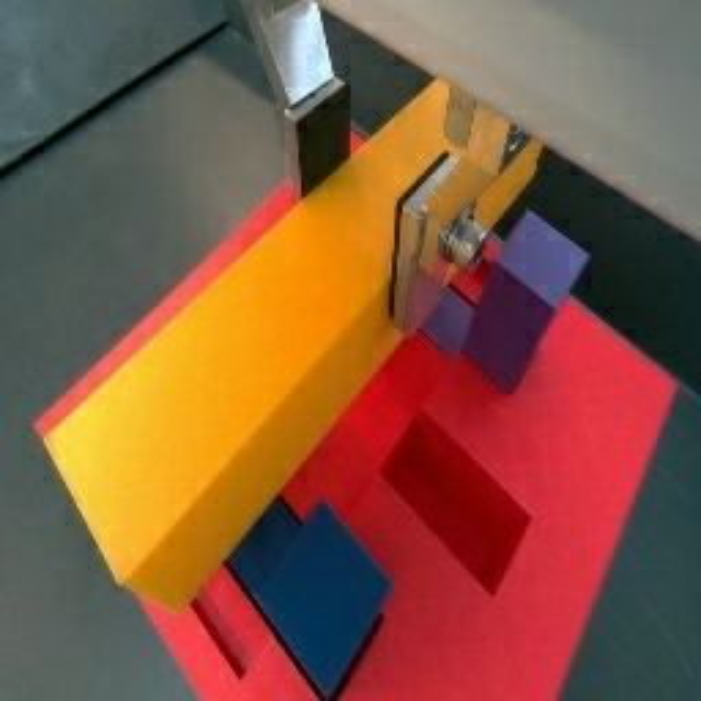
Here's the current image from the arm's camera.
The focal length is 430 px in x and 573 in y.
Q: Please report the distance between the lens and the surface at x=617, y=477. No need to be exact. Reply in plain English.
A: Roughly 20 cm from the viewpoint.
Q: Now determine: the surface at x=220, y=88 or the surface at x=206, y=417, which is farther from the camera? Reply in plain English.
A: Looks like the surface at x=220, y=88.
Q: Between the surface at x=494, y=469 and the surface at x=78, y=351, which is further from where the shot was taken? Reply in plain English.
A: It would be the surface at x=78, y=351.
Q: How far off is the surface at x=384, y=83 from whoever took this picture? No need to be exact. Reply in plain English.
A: The surface at x=384, y=83 sits about 34 cm away.
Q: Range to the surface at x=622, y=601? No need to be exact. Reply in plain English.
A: I'd estimate 23 cm.
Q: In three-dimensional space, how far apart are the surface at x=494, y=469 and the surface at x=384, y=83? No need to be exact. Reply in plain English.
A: I'd say 24 cm.
